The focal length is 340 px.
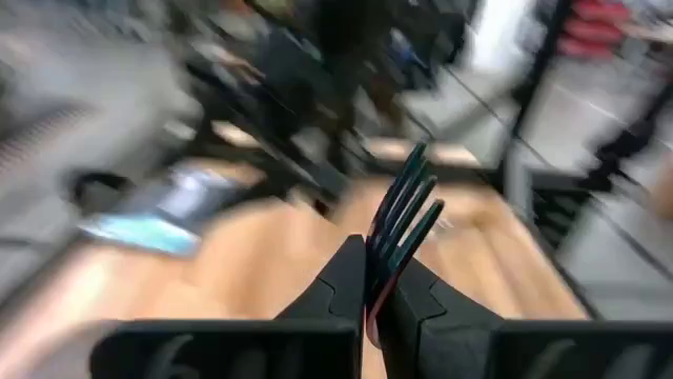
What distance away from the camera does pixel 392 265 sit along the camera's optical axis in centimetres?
8.1

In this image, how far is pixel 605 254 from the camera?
2.09 m

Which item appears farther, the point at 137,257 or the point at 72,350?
the point at 137,257

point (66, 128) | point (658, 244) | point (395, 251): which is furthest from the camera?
point (66, 128)

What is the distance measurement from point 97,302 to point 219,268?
14.8 centimetres

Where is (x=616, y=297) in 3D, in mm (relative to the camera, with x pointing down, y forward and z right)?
(562, 1801, 1488)

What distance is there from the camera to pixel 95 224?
1.711 ft

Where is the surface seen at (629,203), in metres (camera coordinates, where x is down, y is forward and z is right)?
(0.088, 2.582, 2.230)

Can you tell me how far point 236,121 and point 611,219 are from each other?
115.20 inches

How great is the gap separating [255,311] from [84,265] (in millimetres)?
250

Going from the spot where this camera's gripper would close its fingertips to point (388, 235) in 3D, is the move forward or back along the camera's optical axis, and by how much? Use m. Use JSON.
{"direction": "back", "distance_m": 0.019}

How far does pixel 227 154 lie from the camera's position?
74.9 cm

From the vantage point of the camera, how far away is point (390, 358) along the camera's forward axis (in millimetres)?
80

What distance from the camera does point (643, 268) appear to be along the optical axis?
2.00 m

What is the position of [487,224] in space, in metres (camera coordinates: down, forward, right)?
(0.061, 0.638, 0.279)

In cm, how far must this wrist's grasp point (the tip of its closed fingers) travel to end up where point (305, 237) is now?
45.9

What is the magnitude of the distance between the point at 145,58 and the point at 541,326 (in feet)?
17.44

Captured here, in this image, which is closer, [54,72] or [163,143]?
[163,143]

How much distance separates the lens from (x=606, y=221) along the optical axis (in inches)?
93.82

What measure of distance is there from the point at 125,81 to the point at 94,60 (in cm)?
91.5

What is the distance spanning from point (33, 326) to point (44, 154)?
2557 mm

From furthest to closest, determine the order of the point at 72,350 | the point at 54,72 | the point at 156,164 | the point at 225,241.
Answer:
1. the point at 54,72
2. the point at 156,164
3. the point at 225,241
4. the point at 72,350

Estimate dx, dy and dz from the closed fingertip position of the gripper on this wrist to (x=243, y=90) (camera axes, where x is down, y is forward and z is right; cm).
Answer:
(-10.2, 16.8, -8.8)

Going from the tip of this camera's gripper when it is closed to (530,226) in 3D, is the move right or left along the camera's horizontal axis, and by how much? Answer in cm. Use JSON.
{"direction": "right", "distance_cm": 35.5}

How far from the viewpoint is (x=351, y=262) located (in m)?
0.08

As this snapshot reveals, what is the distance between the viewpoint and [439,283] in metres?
0.07

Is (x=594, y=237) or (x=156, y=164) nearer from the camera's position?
(x=156, y=164)
